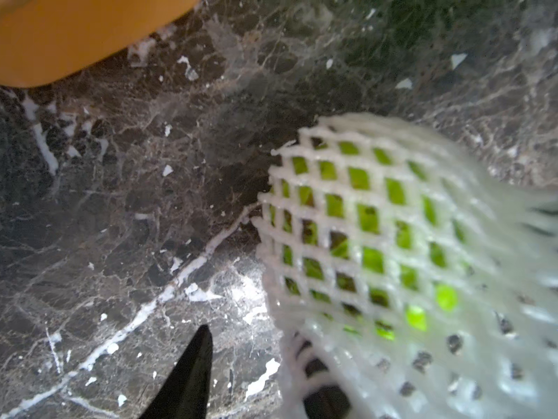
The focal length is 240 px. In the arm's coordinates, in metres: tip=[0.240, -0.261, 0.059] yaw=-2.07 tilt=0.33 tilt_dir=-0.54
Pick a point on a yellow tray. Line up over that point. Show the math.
Yellow tray: at (11, 42)
Going straight down, the gripper lands at: (250, 282)
Offset right in the image ≈ -0.078 m
Offset up in the image ≈ 0.101 m
Image right, in the arm's axes = (cos(yaw), sin(yaw)) = (cos(-2.07), sin(-2.07)) = (-0.479, -0.878)
Image up, in the arm's axes = (-sin(yaw), cos(yaw)) = (0.878, -0.479)
Move = offset right × image right + offset up × image up = -0.078 × (-0.479, -0.878) + 0.101 × (0.878, -0.479) = (0.126, 0.020) m
New position = tip + move = (0.240, -0.261) + (0.126, 0.020) = (0.366, -0.241) m
Distance to move = √(0.126² + 0.020²) = 0.128 m
Lined up before moving (within 0.02 m)? 0.128 ≥ 0.02, so no
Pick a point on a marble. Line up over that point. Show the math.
Marble: at (88, 248)
Going straight down, the gripper lands at: (250, 282)
Offset right in the image ≈ -0.095 m
Offset up in the image ≈ 0.021 m
Image right, in the arm's axes = (cos(yaw), sin(yaw)) = (cos(-2.07), sin(-2.07)) = (-0.479, -0.878)
Image up, in the arm's axes = (-sin(yaw), cos(yaw)) = (0.878, -0.479)
Move = offset right × image right + offset up × image up = -0.095 × (-0.479, -0.878) + 0.021 × (0.878, -0.479) = (0.064, 0.073) m
New position = tip + move = (0.240, -0.261) + (0.064, 0.073) = (0.304, -0.188) m
Distance to move = √(0.064² + 0.073²) = 0.097 m
Lined up before moving (within 0.02 m)? 0.097 ≥ 0.02, so no
